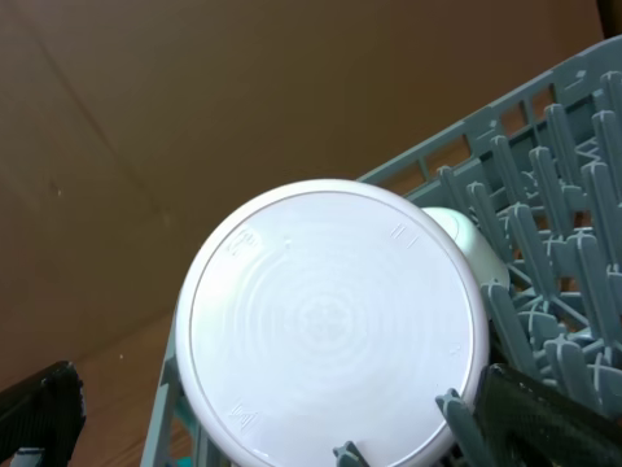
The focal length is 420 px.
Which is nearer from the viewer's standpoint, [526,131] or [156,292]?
[526,131]

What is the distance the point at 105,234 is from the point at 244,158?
0.230 m

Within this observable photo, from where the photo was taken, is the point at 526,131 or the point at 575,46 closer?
the point at 526,131

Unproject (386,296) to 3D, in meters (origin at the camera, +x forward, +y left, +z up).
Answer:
(0.231, -0.040, -0.034)

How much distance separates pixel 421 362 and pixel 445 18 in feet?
1.644

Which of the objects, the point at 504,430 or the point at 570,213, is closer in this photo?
the point at 504,430

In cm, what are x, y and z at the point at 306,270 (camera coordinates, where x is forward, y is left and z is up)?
(23.7, 0.3, -2.1)

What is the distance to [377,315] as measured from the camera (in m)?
0.229

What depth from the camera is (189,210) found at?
0.597m

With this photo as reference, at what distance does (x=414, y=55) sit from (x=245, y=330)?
48.0 centimetres

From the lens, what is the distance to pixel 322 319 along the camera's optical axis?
9.06 inches

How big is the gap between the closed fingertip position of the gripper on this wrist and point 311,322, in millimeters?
136

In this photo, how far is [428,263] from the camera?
0.771 feet

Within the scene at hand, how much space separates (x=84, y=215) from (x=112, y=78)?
194mm

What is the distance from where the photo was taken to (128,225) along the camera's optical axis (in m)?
0.589

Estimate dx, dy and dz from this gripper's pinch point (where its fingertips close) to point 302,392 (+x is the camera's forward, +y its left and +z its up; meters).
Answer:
(0.127, -0.003, -0.049)

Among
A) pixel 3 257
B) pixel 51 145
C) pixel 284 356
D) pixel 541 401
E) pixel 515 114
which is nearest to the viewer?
pixel 541 401

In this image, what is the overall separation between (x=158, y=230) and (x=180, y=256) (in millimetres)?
51

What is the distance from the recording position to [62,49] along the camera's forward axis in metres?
0.499

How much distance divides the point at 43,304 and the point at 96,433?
0.257 metres

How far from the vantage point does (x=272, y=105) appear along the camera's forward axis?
56.3 cm

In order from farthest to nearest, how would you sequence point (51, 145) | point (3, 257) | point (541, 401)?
point (3, 257) → point (51, 145) → point (541, 401)

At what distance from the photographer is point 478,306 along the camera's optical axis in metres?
0.229

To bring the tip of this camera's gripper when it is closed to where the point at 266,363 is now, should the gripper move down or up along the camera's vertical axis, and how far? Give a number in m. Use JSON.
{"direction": "down", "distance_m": 0.036}

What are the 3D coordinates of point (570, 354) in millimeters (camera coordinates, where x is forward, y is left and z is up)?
(182, -107, -50)

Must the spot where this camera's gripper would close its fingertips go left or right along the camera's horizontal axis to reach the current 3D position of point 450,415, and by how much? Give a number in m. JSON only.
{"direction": "right", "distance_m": 0.067}

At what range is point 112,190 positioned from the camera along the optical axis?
1.864 ft
